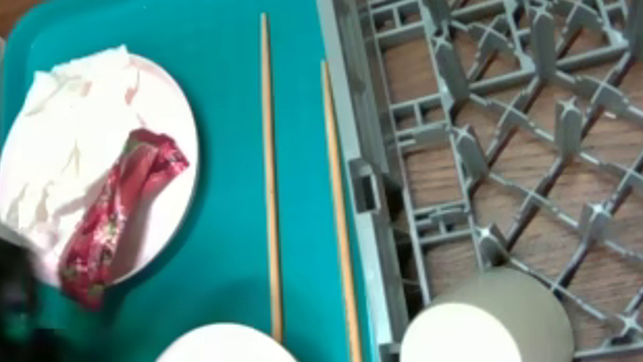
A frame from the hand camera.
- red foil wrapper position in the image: x=115, y=209
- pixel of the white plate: x=167, y=192
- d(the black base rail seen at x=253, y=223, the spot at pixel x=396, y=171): No black base rail in this image.
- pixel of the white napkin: x=71, y=109
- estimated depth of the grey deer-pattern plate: No grey deer-pattern plate in this image.
